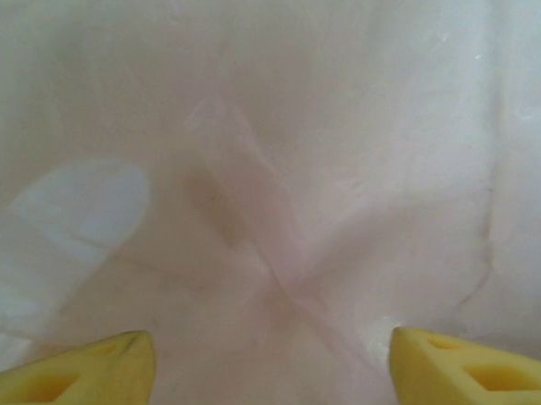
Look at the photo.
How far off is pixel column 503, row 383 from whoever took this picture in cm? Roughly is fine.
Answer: about 7 cm
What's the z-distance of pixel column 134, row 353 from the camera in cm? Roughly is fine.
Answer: about 8 cm
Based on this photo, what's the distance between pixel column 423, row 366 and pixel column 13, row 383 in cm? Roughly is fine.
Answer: about 8 cm
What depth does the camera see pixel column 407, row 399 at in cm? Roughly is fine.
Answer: about 8 cm
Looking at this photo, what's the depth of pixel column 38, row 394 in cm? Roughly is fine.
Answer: about 7 cm
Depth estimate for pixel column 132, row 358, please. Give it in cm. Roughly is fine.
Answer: about 8 cm
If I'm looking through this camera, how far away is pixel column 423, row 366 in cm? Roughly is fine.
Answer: about 8 cm
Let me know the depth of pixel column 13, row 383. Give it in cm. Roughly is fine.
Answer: about 6 cm
